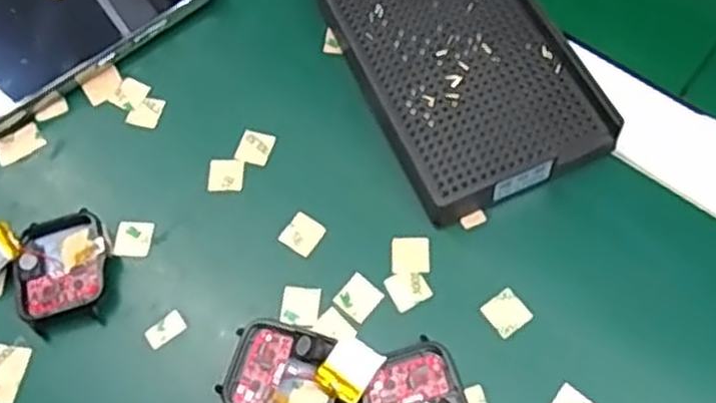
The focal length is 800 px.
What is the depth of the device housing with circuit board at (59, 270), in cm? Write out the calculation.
Edge pixels: (46, 220), (46, 339)
Actual size ~ 5.0 cm
Size in the image = 339 - 220 = 119 px
Distance from the camera = focal length * actual size / size in the image = 800 * 5.0 / 119 = 33.6 cm
